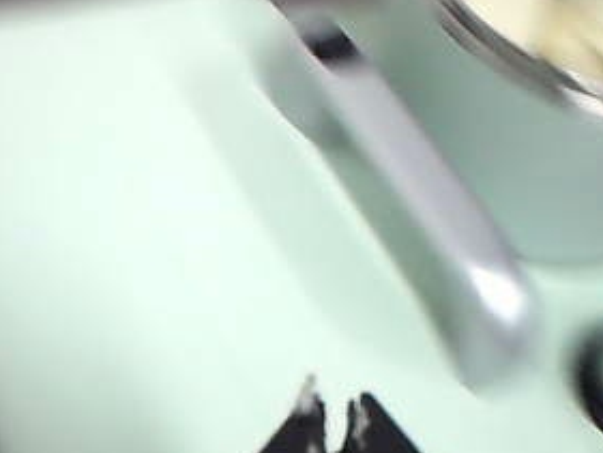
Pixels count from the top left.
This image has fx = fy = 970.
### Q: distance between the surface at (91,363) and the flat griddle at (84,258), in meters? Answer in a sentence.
The surface at (91,363) and the flat griddle at (84,258) sit about 0.037 m from each other.

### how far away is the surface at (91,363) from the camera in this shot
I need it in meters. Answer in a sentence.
The surface at (91,363) appears at a camera distance of 0.284 m.

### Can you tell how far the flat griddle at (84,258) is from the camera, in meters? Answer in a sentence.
The flat griddle at (84,258) sits 0.306 m from the camera.

